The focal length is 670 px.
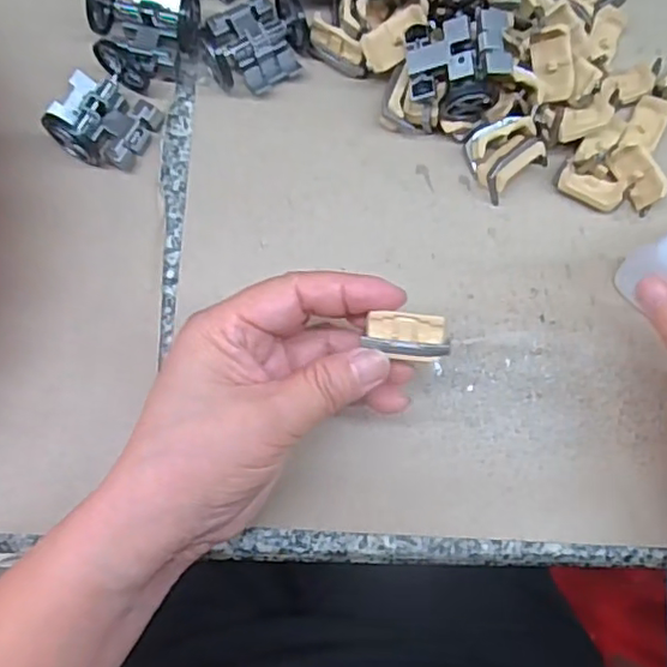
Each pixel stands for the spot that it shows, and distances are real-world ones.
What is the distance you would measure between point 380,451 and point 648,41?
0.259m

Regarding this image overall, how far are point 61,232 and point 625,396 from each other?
0.902 feet

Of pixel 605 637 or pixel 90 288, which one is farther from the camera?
pixel 605 637

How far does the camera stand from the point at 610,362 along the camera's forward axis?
31.5 cm

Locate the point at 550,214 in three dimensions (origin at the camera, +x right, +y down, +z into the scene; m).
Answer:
(0.107, -0.058, 0.336)

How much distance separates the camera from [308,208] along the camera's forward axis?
331mm

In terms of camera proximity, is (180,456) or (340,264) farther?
(340,264)

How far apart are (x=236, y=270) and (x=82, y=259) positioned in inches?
2.75

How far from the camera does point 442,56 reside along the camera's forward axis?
12.31 inches

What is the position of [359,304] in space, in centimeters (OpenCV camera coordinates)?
(1.0, -1.0, 24.9)

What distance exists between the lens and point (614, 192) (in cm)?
32.7

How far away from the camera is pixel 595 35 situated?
1.157 feet

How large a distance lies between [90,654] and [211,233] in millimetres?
190

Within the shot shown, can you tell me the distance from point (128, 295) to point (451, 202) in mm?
161

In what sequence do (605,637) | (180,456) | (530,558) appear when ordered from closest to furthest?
(180,456)
(530,558)
(605,637)

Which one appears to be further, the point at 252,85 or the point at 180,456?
the point at 252,85

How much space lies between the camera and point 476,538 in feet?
0.964

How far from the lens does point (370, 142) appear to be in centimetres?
34.0

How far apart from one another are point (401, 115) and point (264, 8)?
88 mm

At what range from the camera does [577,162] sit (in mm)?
334

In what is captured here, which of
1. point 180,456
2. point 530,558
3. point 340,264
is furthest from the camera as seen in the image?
point 340,264

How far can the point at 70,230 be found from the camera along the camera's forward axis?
318 millimetres

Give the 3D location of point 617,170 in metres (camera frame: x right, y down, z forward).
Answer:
(0.139, -0.079, 0.334)
